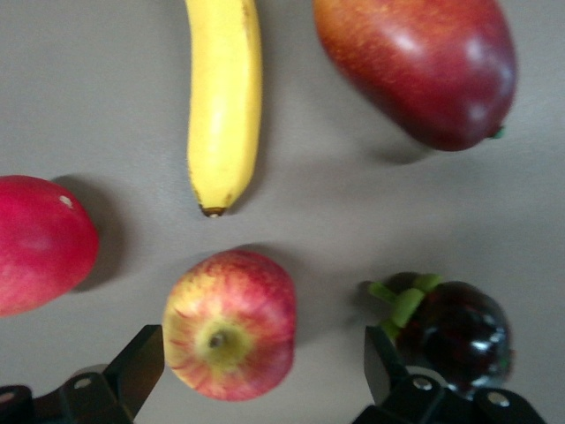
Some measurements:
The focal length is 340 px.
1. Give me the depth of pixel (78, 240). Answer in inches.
Roughly 7.3in.
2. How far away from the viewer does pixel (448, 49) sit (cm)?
Roughly 14.1cm.
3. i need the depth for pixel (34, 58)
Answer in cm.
Roughly 21.2cm.
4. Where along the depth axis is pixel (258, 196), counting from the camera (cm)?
Roughly 21.2cm.
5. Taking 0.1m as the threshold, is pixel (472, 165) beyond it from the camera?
Yes.
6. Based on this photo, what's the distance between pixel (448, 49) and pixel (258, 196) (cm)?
Roughly 12.5cm.
